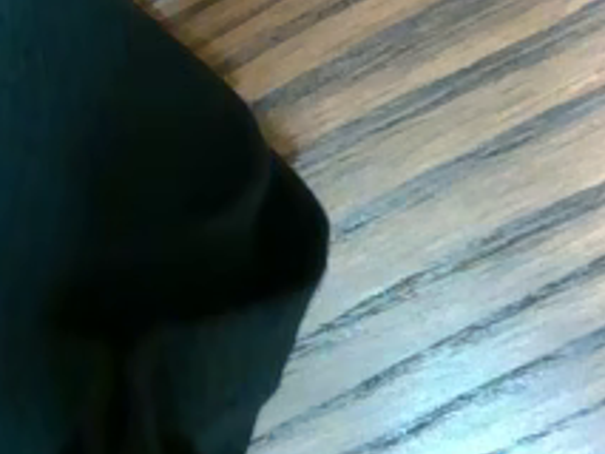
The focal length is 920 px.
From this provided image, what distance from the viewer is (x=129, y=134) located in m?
0.114

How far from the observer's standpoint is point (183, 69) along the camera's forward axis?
0.112m

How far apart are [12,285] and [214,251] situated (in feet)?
0.089

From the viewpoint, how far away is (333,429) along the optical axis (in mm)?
135

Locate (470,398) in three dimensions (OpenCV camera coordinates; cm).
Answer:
(2.2, 2.3, 13.5)

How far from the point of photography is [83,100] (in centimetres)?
11.1

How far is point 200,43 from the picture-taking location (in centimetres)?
11.2

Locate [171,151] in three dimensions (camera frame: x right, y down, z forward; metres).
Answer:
(-0.017, -0.009, 0.115)

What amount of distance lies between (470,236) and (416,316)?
13 mm

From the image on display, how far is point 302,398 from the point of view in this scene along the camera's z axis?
13.2 centimetres

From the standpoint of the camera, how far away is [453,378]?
0.133 m

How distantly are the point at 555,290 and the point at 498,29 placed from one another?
0.036 m

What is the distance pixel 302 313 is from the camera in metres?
0.125

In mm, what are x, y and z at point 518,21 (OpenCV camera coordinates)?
(25, -25, 115)

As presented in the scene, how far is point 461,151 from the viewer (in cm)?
12.1

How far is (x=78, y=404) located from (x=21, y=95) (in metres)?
0.044

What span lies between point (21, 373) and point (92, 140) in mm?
35

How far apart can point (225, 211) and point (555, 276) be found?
0.044 meters
